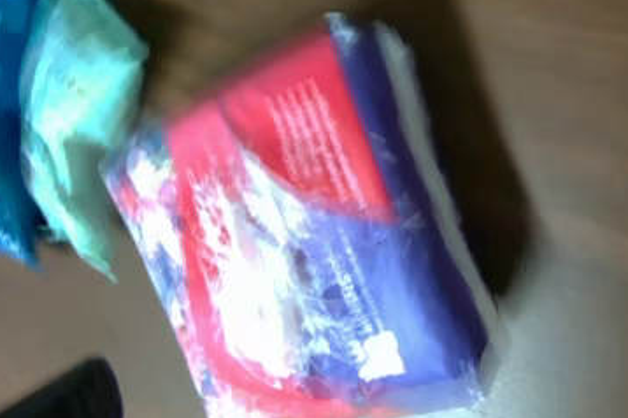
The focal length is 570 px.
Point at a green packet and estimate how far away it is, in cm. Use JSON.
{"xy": [88, 51], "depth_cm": 23.5}
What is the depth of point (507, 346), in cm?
24.4
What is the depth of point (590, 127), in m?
0.212
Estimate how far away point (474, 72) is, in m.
0.221
